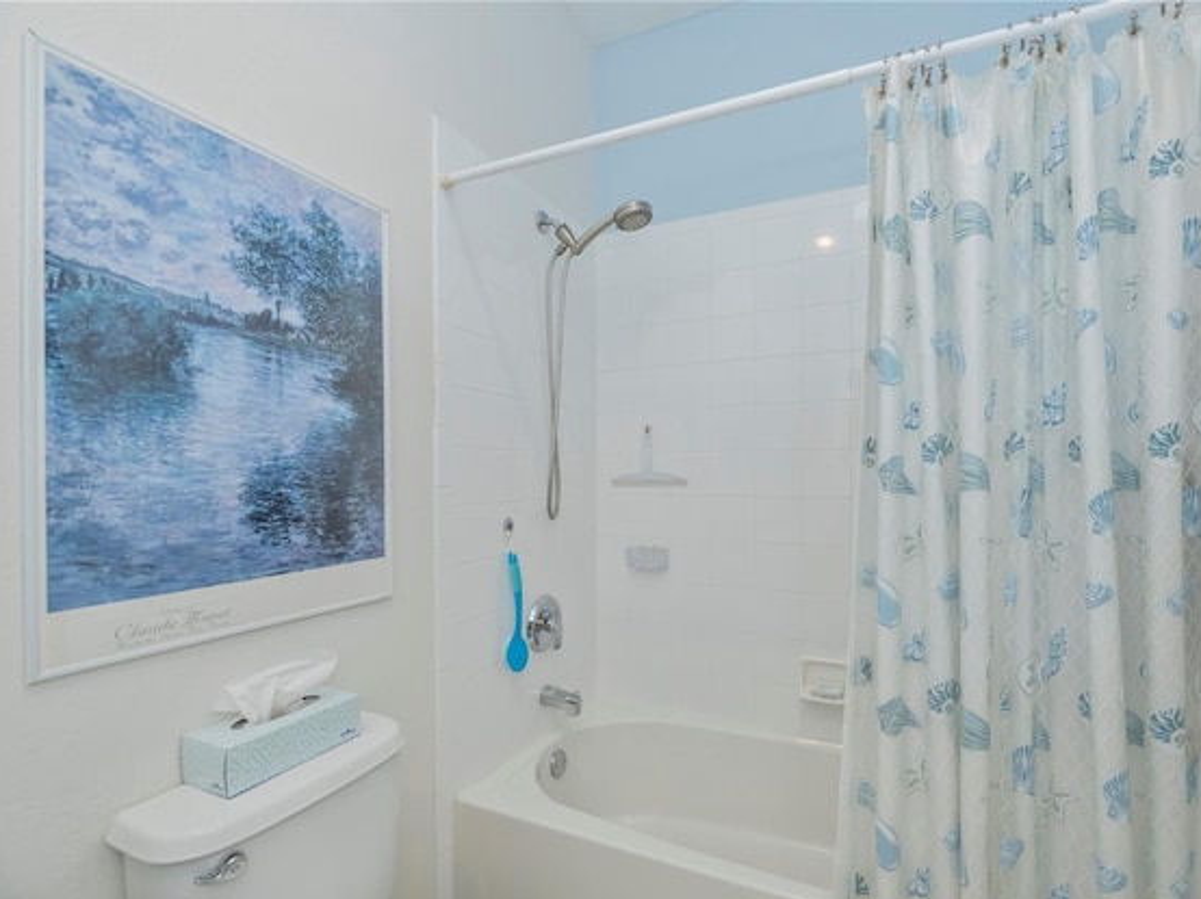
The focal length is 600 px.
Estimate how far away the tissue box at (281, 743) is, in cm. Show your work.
Opposite edges: (179, 772), (362, 719)
True span ≈ 29.0 cm
Span in pixels = √((362 − 179)² + (772 − 719)²) = 191 px
Depth = focal length × true span / span in pixels = 600 × 29.0 / 191 = 91.1 cm
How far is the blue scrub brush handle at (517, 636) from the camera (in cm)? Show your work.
Opposite edges: (517, 553), (517, 672)
True span ≈ 31.8 cm
Span in pixels = 672 − 553 = 119 px
Depth = focal length × true span / span in pixels = 600 × 31.8 / 119 = 160.3 cm
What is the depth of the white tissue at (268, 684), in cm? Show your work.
Opposite edges: (216, 711), (337, 660)
True span ≈ 21.8 cm
Span in pixels = √((337 − 216)² + (711 − 660)²) = 131 px
Depth = focal length × true span / span in pixels = 600 × 21.8 / 131 = 99.8 cm
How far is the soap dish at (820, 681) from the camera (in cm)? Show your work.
Opposite edges: (823, 658), (823, 704)
True span ≈ 13.5 cm
Span in pixels = 704 − 658 = 46 px
Depth = focal length × true span / span in pixels = 600 × 13.5 / 46 = 176.1 cm
